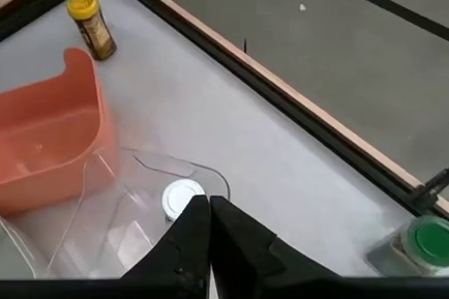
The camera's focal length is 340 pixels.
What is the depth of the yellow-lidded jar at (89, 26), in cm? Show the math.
True size ~ 4.1 cm
Edge pixels: (80, 30), (104, 21)
Apparent size = sqrt((104 - 80)**2 + (30 - 21)**2) = 26 px
Depth = focal length * true size / apparent size = 340 * 4.1 / 26 = 53.6 cm
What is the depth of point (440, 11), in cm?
158.6
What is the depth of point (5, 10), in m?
0.709
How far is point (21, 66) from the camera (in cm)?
62.9
